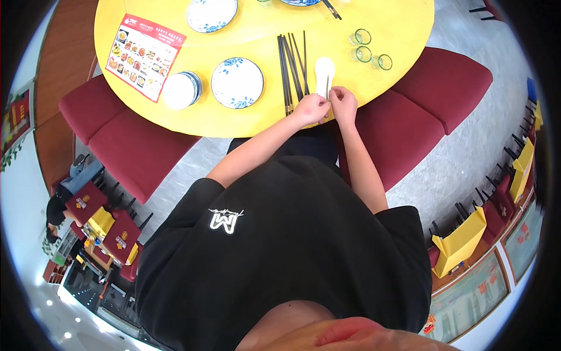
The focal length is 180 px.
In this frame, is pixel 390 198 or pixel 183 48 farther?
pixel 390 198

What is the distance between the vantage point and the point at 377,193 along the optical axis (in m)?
0.366

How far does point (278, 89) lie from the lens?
51.8 centimetres

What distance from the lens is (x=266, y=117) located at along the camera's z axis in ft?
1.864

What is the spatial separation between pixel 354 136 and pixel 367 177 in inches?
4.45

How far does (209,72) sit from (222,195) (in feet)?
1.405

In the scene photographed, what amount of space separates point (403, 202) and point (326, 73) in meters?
1.748

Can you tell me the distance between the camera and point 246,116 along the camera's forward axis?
570mm

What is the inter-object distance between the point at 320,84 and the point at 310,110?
0.156 metres

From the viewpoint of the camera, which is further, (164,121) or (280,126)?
(164,121)

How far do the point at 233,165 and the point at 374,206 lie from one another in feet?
1.051

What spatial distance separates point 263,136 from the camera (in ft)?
1.255

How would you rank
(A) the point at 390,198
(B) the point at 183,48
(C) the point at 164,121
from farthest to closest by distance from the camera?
(A) the point at 390,198, (C) the point at 164,121, (B) the point at 183,48

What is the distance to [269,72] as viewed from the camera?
49.2cm

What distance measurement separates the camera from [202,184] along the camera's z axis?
1.084 feet

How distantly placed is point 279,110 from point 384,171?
373 millimetres

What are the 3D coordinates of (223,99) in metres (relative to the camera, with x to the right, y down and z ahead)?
(-0.160, -0.225, 0.522)

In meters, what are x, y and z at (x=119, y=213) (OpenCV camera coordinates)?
(-1.802, 0.504, 1.463)

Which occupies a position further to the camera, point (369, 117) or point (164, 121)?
point (164, 121)

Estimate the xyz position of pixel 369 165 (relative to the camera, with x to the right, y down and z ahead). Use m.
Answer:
(0.235, -0.013, 0.398)

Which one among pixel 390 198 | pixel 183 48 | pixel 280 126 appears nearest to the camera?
pixel 280 126

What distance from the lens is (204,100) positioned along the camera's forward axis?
544 millimetres

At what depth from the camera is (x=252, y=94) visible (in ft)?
1.675
